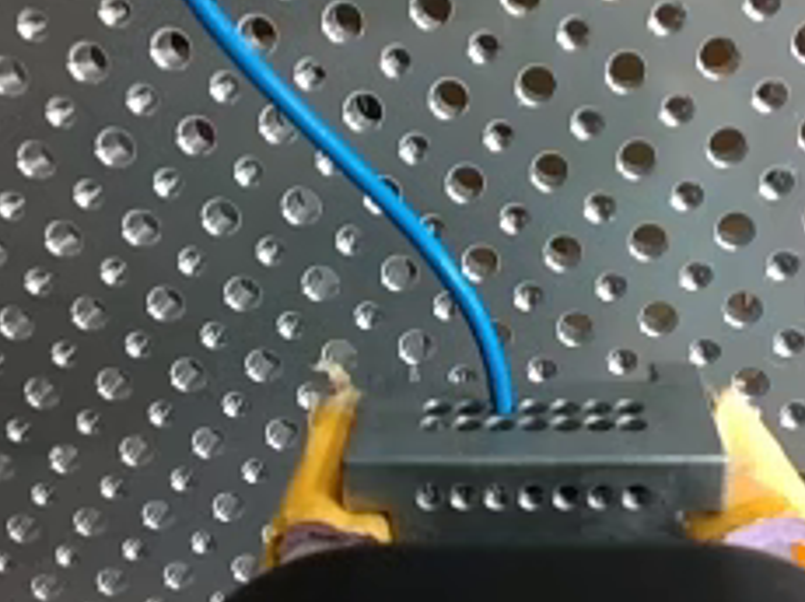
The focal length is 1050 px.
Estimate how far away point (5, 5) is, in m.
0.237
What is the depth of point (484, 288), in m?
0.255
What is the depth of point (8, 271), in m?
0.263
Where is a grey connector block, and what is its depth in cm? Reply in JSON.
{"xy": [579, 470], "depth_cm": 11.5}
